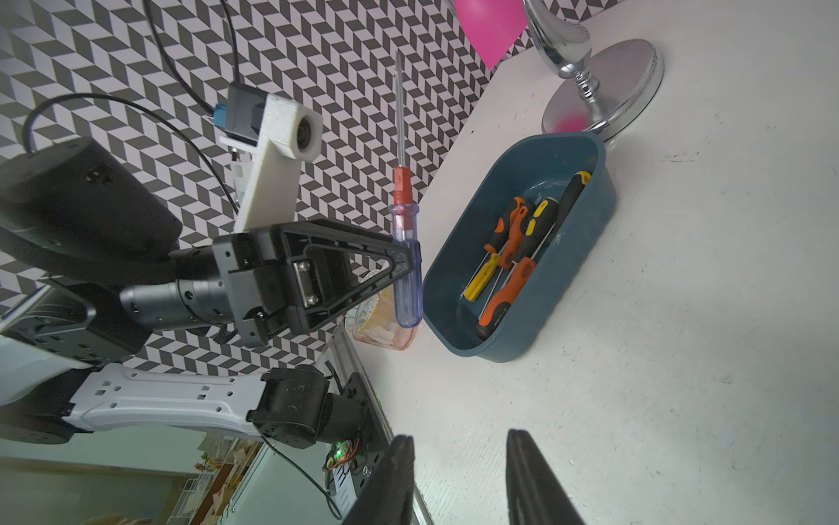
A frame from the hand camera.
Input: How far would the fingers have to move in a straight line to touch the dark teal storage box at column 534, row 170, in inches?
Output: 13.6
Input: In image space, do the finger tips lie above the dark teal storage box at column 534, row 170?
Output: no
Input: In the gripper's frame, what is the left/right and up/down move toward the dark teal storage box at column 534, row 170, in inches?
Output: right by 4.4, up by 1.3
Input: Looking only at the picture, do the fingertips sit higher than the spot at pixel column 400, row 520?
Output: yes
